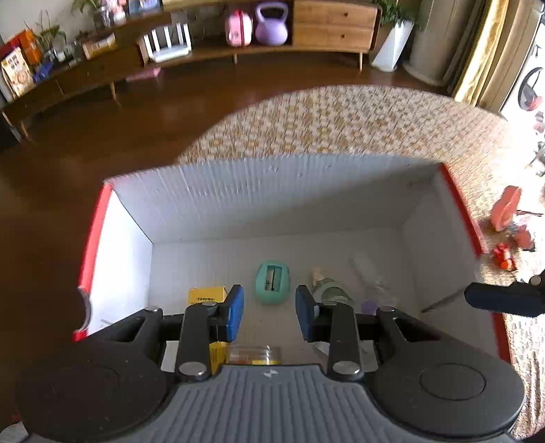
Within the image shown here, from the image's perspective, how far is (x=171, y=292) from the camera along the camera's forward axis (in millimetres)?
235

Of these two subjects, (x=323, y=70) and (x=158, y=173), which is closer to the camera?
(x=158, y=173)

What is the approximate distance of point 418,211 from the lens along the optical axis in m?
0.229

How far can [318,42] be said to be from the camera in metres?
1.237

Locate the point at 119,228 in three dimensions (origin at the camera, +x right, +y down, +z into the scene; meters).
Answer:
(-0.126, 0.005, 0.190)

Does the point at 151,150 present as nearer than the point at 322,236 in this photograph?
No

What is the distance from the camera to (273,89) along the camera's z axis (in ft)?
4.201

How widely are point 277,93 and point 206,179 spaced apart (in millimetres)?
1251

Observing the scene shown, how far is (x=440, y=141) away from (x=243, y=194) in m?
0.362

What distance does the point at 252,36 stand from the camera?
4.056 ft

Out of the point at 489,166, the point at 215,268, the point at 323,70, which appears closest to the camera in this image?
the point at 215,268

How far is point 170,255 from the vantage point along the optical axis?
254 millimetres

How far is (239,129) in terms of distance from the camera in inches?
14.11

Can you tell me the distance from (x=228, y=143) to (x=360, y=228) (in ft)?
0.672

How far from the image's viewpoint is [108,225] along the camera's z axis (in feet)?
0.561

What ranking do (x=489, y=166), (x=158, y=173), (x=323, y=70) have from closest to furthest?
(x=158, y=173), (x=489, y=166), (x=323, y=70)

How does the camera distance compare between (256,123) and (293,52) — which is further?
(293,52)

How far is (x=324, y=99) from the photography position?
15.80 inches

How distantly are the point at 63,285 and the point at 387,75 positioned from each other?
6.921 ft

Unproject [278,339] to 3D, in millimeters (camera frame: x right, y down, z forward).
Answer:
(5, 103, 214)

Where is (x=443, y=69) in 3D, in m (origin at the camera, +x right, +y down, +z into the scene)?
(1.170, -1.046, 1.282)

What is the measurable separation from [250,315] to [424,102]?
19.83 inches

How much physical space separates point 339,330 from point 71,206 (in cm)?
127.4
